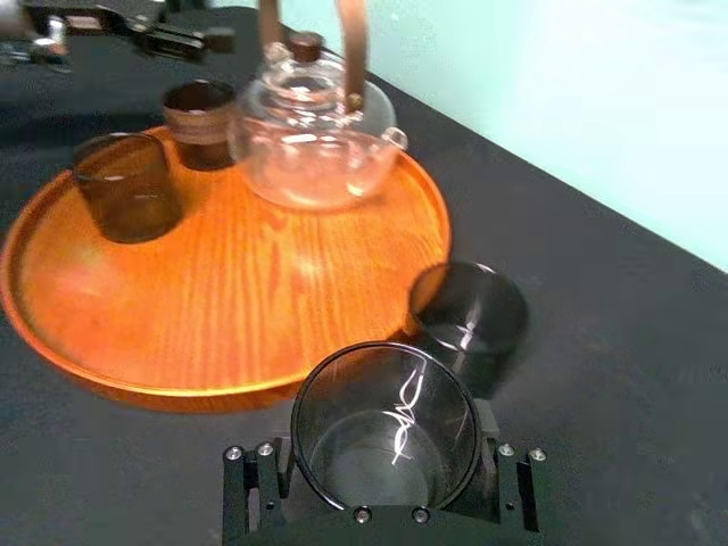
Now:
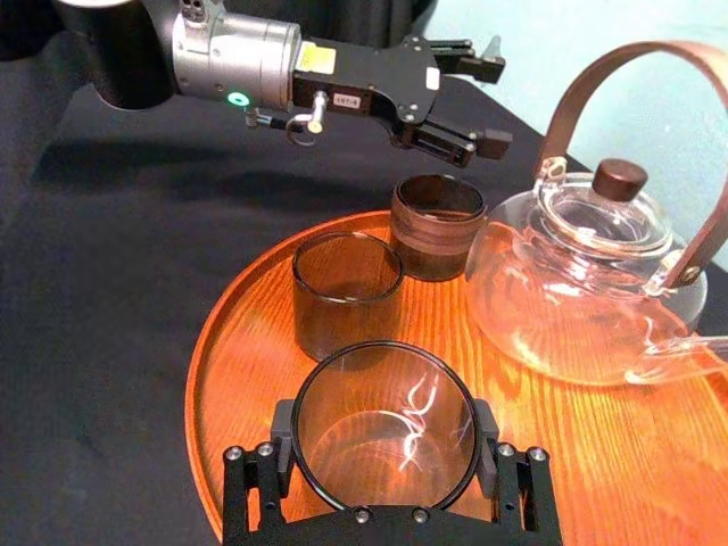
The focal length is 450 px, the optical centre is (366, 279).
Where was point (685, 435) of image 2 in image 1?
[401, 222]
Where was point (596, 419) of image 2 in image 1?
[340, 227]
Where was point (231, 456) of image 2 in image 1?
on the gripper
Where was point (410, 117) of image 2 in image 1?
[139, 26]
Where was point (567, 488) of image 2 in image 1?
[315, 270]
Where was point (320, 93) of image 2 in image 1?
[52, 17]
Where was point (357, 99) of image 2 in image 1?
[93, 19]
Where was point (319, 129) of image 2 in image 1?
[64, 51]
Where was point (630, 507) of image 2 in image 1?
[358, 270]
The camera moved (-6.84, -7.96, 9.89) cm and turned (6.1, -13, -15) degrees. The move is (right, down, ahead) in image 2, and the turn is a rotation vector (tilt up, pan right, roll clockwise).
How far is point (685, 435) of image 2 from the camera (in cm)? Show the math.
In image 1: (401, 222)
Lens distortion: small
Corrected for the turn = (401, 222) rotated by (-6.1, 13, 15) degrees = (514, 293)
Shift in x = 514 - 685 = -171 px
Pixels from centre = 514 - 366 = 148 px
Depth = (focal length · move right - pixels from centre · move ahead) / shift = (450 · (-6.84) - 148 · 9.89) / (-171) = (-3078 - 1463.72) / (-171) = -4541.72 / (-171) = 26.6 cm
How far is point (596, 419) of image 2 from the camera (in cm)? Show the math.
In image 1: (340, 227)
Lens distortion: small
Corrected for the turn = (340, 227) rotated by (-6.1, 13, 15) degrees = (450, 283)
Shift in x = 450 - 596 = -146 px
Pixels from centre = 450 - 366 = 84 px
Depth = (focal length · move right - pixels from centre · move ahead) / shift = (450 · (-6.84) - 84 · 9.89) / (-146) = (-3078 - 830.76) / (-146) = -3908.76 / (-146) = 26.8 cm
